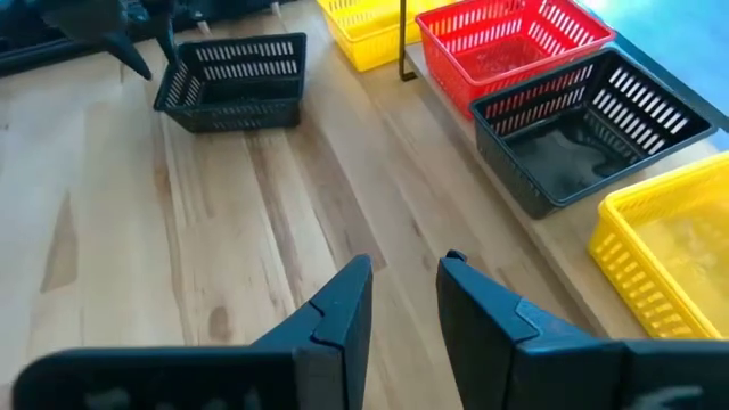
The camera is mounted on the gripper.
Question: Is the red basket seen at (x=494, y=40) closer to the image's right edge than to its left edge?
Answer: yes

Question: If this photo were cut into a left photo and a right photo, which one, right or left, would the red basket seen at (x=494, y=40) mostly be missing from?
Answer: left

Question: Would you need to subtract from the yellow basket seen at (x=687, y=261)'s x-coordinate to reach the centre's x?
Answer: yes

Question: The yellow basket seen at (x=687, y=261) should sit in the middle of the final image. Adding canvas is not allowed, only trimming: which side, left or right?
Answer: left

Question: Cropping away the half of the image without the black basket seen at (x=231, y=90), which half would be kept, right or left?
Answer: left

